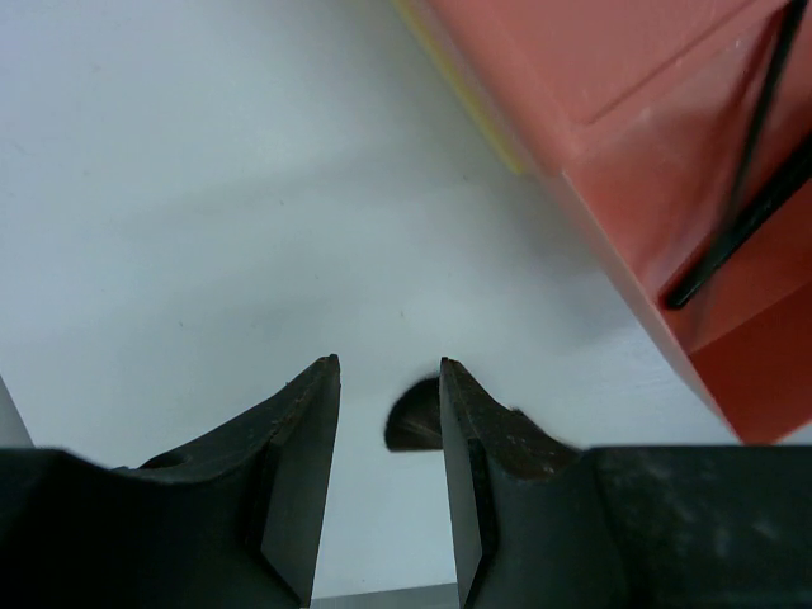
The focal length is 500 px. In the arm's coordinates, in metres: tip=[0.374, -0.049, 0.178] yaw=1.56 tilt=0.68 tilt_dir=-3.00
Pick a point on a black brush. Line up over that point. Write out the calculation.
Black brush: pixel (412, 424)
Spot straight below the gripper: (432, 282)
Offset right in the picture ≈ -0.014 m
Offset up in the picture ≈ -0.097 m
Picture right, in the arm's axes = (cos(yaw), sin(yaw)) = (cos(1.56), sin(1.56)) = (0.011, 1.000)
Picture up, in the arm's axes = (-sin(yaw), cos(yaw)) = (-1.000, 0.011)
Move = offset right · picture right + offset up · picture up = -0.014 · (0.011, 1.000) + (-0.097) · (-1.000, 0.011) = (0.097, -0.015) m
New position = tip + move = (0.374, -0.049) + (0.097, -0.015) = (0.471, -0.064) m
Length of the move = √(0.097² + (-0.015)²) = 0.098 m
Lined up already (within 0.02 m)? 0.098 ≥ 0.02, so no
